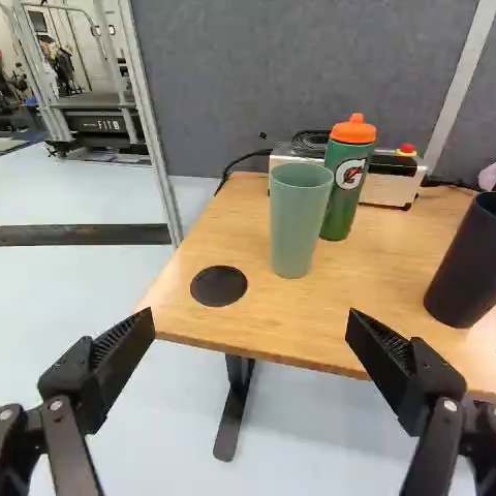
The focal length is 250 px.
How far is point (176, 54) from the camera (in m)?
0.671
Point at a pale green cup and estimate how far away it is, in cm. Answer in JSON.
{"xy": [300, 233], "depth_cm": 35.0}
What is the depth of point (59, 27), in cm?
517.2
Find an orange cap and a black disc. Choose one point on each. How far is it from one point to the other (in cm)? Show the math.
Orange cap: pixel (350, 131), depth ≈ 37.6 cm
Black disc: pixel (219, 284), depth ≈ 40.5 cm
Offset in the image plane ≈ 31.4 cm
Depth offset = 40.5 - 37.6 = 2.9 cm
Total distance = √(offset in the image plane² + depth offset²) = √(31.4² + 2.9²) = 31.5 cm
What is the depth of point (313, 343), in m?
0.322
